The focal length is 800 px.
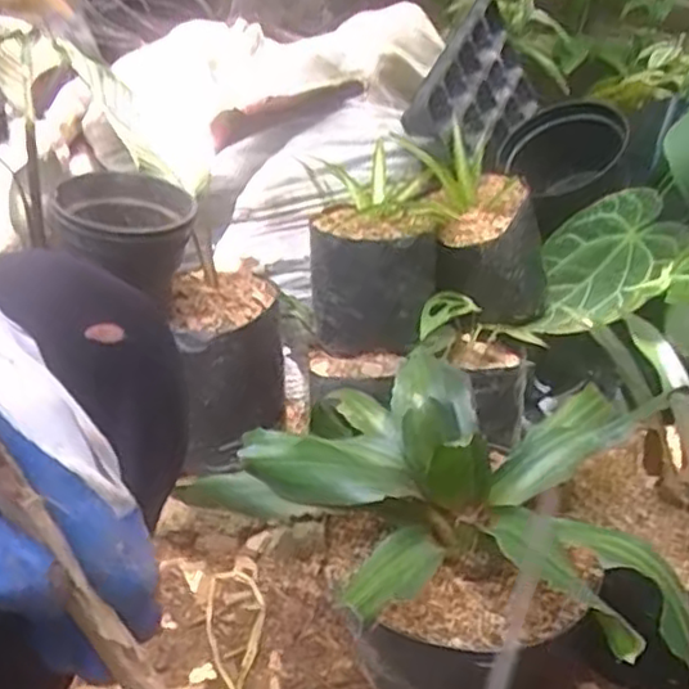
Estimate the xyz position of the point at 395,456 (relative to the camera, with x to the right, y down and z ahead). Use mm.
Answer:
(39, 87, 614)

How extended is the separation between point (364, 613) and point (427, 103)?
0.554m

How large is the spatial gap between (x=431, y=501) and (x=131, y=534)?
408mm

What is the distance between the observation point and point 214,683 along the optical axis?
0.681 meters

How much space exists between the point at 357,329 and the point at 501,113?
354mm

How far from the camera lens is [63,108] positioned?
0.978m

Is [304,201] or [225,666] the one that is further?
[304,201]

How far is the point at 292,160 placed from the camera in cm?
81.9

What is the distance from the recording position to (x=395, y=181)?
86.9cm

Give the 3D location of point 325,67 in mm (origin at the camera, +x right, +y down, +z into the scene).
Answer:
(-20, -300, 872)

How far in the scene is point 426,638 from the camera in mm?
547

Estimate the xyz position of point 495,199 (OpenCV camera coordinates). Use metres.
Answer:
(0.148, -0.141, 0.783)

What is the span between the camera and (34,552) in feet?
0.626

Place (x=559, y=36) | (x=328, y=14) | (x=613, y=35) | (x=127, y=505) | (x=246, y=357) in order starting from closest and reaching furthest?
(x=127, y=505)
(x=246, y=357)
(x=328, y=14)
(x=559, y=36)
(x=613, y=35)

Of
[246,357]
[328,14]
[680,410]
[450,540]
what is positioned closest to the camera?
[450,540]

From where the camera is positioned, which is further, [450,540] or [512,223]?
[512,223]

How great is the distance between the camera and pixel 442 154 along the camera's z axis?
837 millimetres

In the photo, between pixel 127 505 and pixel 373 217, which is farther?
pixel 373 217

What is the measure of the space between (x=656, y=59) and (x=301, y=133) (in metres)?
0.502

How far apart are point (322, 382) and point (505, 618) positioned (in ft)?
0.970

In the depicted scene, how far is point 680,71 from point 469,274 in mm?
466

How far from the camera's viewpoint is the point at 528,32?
3.333 ft

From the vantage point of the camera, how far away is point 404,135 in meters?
0.853
